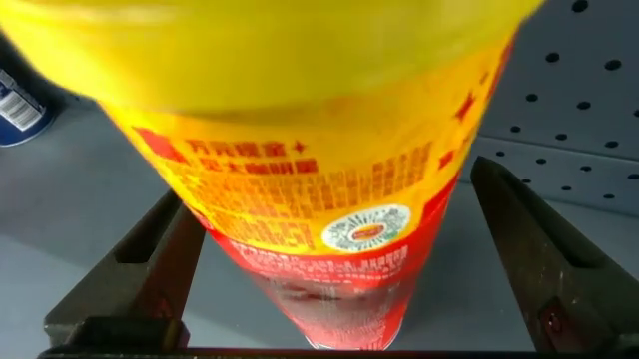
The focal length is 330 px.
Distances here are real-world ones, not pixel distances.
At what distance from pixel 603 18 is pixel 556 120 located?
5.7 cm

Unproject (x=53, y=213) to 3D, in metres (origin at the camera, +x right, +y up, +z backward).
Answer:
(-0.225, -0.030, -0.280)

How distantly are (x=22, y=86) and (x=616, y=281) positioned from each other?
0.455m

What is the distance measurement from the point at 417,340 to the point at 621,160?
0.518ft

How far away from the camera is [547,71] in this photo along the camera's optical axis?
0.167m

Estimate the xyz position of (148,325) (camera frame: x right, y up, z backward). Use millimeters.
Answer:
(-33, -29, -64)

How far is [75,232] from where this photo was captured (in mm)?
265

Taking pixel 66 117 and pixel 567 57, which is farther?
pixel 66 117

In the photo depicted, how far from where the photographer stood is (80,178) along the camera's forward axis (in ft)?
0.990

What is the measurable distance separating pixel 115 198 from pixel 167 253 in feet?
0.794

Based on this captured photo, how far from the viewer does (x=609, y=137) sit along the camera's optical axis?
18.2cm

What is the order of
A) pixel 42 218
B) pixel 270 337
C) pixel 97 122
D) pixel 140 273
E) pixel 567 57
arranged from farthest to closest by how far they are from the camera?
1. pixel 97 122
2. pixel 42 218
3. pixel 270 337
4. pixel 567 57
5. pixel 140 273

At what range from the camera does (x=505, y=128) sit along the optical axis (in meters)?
0.202

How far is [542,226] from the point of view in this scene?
0.085 meters

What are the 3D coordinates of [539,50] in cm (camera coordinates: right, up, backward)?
(10.8, 6.3, -16.1)

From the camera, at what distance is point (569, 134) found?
189mm

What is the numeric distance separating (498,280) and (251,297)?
0.524 ft

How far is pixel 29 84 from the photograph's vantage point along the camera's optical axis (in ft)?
1.099

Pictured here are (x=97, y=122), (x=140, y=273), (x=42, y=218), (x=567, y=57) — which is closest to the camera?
(x=140, y=273)

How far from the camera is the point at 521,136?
202 mm

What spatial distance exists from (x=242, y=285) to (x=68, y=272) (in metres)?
0.135

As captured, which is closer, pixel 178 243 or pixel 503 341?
pixel 178 243

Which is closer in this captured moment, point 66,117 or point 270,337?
point 270,337
